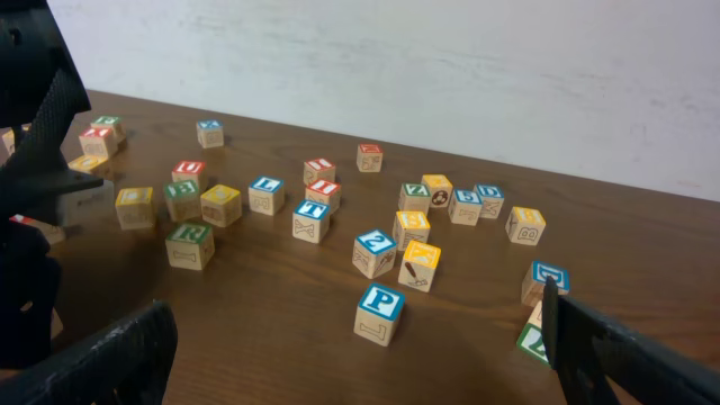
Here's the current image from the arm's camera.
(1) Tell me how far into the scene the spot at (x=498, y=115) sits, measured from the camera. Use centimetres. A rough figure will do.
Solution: Roughly 56 cm.
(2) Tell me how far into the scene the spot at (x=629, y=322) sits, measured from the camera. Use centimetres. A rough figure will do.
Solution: Roughly 33 cm.
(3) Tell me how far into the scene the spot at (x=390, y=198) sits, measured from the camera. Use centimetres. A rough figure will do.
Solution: Roughly 46 cm.
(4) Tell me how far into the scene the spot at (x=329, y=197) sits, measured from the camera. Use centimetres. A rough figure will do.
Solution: Roughly 40 cm.
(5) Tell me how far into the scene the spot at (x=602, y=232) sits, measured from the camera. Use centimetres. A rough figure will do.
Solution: Roughly 45 cm.
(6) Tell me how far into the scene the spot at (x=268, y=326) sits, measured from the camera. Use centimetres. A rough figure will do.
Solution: Roughly 29 cm.
